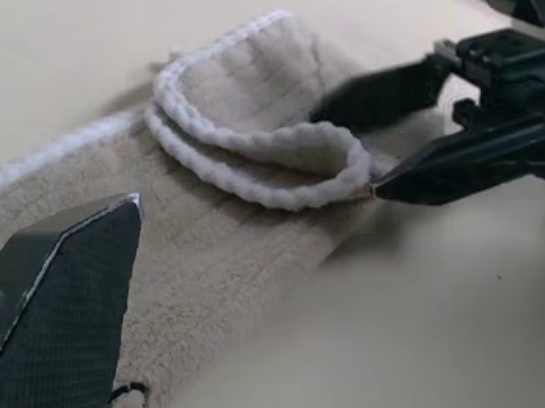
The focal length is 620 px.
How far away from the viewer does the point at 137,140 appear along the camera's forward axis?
26.0 centimetres

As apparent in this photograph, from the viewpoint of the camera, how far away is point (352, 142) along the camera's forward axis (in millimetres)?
244

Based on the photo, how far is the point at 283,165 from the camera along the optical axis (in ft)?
0.839

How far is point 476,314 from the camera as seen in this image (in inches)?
10.34

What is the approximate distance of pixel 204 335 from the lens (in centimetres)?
20.6

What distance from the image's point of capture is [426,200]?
0.829 ft

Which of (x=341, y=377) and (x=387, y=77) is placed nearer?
(x=341, y=377)

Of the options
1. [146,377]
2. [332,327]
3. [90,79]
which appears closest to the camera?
[146,377]

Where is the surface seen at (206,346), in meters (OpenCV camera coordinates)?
(-0.021, 0.046, 0.204)

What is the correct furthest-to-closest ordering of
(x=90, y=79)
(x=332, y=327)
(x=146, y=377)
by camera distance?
1. (x=90, y=79)
2. (x=332, y=327)
3. (x=146, y=377)

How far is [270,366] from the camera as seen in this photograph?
208 mm

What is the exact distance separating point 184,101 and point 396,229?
0.370ft

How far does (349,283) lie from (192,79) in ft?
0.375

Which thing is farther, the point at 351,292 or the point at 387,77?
the point at 387,77

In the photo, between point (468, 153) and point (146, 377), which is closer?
point (146, 377)

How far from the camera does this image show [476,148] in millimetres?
245

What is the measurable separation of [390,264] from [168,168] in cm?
10.2

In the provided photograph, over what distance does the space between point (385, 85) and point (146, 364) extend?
7.27 inches

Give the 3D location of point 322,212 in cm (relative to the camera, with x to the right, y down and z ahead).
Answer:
(2.2, 0.3, 26.1)

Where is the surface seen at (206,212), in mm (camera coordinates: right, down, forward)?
(-25, 3, 244)

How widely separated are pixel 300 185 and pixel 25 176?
10.4cm

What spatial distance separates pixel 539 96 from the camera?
257 mm
